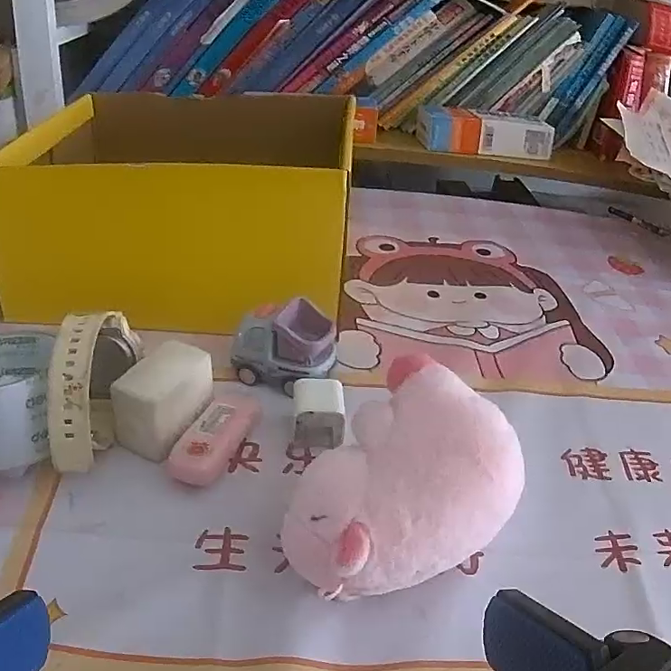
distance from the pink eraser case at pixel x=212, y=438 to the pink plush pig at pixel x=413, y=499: 11.9 centimeters.
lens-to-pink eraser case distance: 33.5 centimeters.
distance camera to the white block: 33.0 centimeters.
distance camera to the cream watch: 30.6 centimeters.
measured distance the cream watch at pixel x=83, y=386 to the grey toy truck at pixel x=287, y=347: 12.4 centimeters.
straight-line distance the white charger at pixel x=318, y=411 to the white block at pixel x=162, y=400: 7.9 centimeters.
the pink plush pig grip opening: 7.2 centimeters.
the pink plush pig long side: 10.4 centimeters.
